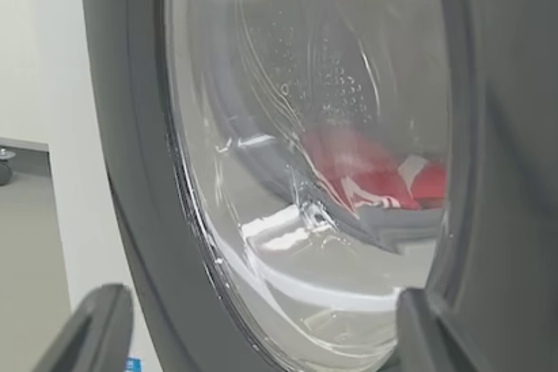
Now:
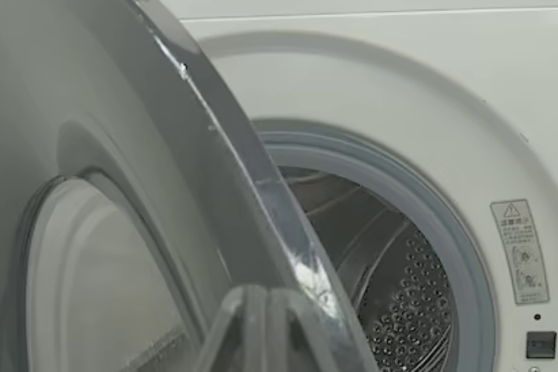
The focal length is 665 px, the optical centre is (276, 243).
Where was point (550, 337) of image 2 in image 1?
out of view
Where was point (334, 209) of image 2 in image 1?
out of view
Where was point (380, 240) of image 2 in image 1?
out of view
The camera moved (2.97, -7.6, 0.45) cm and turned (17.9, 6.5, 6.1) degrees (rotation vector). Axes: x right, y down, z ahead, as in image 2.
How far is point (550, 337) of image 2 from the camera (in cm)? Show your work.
In image 1: out of view, so can't triangulate
Estimated depth: about 47.9 cm
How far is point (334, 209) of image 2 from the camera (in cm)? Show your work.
In image 1: out of view, so can't triangulate
Estimated depth: about 49.9 cm
